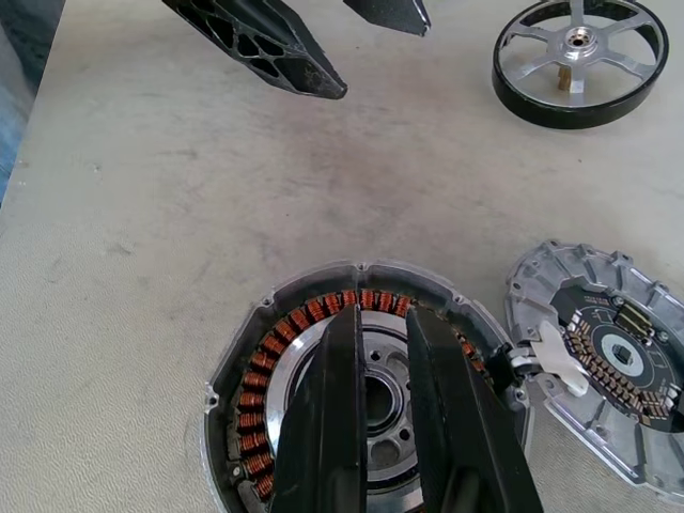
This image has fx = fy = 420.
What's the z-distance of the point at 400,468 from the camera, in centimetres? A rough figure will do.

Around 10 centimetres.

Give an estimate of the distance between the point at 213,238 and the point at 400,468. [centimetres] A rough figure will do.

Best guess: 13 centimetres.

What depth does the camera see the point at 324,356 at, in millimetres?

Close to 77 millimetres.

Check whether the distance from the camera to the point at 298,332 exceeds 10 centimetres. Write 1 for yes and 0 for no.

1

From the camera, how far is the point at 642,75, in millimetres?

It's 210 millimetres away.

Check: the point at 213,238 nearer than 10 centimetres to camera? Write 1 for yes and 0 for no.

0

